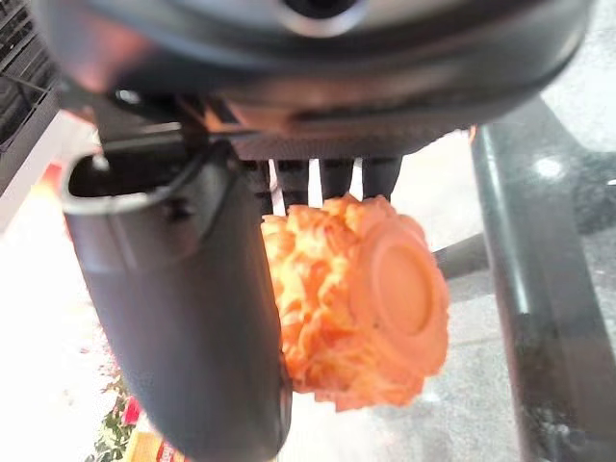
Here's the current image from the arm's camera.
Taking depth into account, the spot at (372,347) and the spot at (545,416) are 0.149 metres apart.
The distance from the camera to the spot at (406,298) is 0.088 metres.
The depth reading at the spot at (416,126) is 0.060 metres.
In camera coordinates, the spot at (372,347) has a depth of 0.078 metres.
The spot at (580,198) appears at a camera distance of 0.173 metres.
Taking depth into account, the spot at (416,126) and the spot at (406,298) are 0.051 metres apart.
